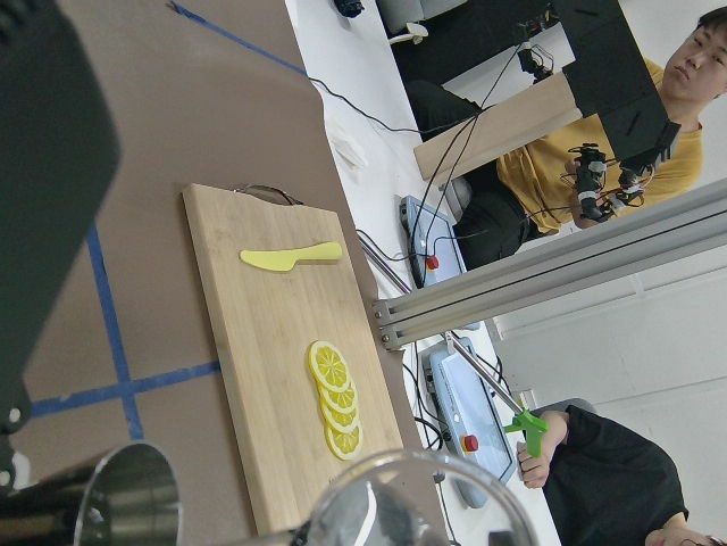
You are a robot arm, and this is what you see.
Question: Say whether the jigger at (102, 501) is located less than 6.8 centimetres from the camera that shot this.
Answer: nope

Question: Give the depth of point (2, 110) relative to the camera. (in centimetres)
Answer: Around 7.3 centimetres.

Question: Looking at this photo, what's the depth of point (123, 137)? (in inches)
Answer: 18.3 inches.

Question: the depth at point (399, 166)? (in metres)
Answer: It's 1.245 metres away.

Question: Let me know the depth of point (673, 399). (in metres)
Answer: That's 2.199 metres.

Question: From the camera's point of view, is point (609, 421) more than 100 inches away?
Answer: nope

